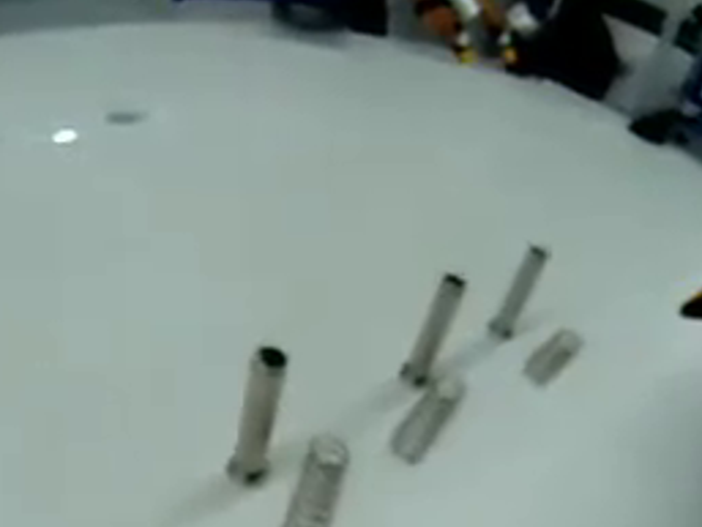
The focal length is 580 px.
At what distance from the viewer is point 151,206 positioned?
0.372 m

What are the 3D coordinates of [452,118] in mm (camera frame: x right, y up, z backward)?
(143, 210, -801)

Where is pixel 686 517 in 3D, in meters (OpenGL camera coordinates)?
(0.182, -0.119, -0.248)

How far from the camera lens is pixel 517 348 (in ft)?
1.095

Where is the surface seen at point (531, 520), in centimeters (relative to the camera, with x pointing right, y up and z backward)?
(8.0, -10.5, -22.2)

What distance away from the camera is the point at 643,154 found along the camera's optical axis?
1.174 metres

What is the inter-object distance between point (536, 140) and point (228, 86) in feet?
1.506

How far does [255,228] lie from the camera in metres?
0.375

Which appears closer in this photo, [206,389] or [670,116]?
[206,389]

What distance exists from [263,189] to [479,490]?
276mm

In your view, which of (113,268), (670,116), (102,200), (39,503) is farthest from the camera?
(670,116)

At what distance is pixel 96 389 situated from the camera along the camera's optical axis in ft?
0.737

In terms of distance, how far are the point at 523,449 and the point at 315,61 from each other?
31.94 inches

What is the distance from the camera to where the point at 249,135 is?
1.736ft

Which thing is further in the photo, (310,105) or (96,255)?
(310,105)

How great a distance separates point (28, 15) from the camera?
0.886 m

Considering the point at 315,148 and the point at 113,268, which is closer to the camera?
the point at 113,268

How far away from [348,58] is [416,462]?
3.011 feet

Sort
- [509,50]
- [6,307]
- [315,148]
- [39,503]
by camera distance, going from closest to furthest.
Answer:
[39,503] < [6,307] < [315,148] < [509,50]

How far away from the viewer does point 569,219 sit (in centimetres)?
56.9

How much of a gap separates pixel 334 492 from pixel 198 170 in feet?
0.986

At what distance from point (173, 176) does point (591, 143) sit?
2.792 ft

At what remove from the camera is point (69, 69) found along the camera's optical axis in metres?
0.657
